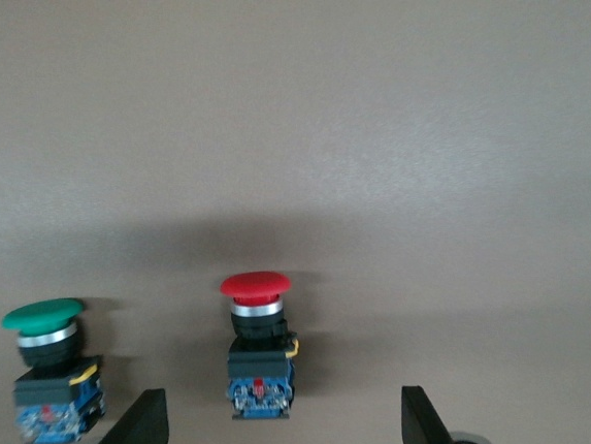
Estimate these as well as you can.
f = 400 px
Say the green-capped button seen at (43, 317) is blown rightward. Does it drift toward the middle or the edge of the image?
The middle
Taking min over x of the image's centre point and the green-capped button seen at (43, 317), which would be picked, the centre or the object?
The object
